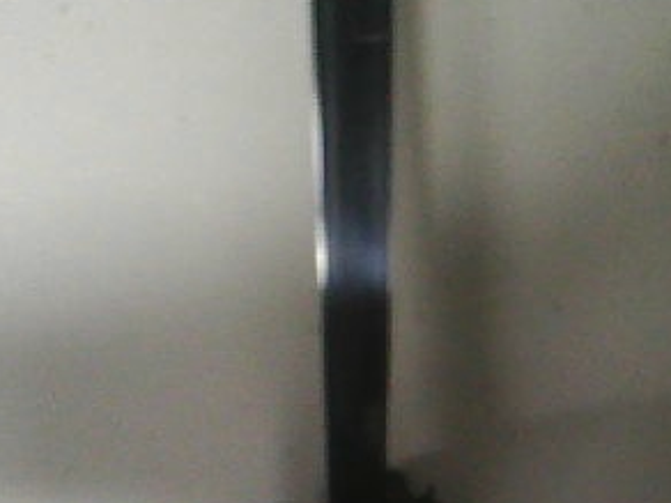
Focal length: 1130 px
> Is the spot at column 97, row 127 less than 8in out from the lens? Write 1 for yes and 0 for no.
1
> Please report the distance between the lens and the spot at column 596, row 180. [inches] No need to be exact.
About 4in from the camera.
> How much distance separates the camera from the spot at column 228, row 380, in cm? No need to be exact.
12cm.
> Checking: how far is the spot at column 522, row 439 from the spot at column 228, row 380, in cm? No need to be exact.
They're about 3cm apart.
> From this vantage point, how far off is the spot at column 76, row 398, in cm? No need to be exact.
Close to 12cm.
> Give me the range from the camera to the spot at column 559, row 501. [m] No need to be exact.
0.12m.
